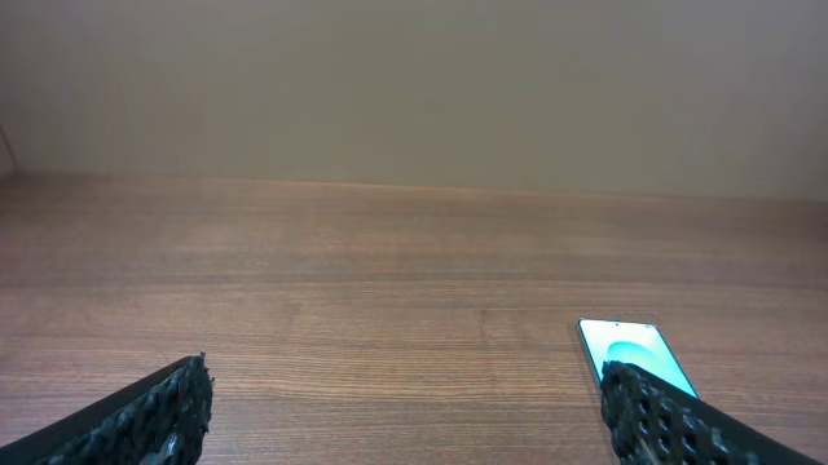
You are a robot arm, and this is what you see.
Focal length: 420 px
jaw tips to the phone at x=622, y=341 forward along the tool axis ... 20.4 centimetres
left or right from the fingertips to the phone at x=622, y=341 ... right
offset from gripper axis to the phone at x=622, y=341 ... right 17.5 centimetres, down 16.3 centimetres
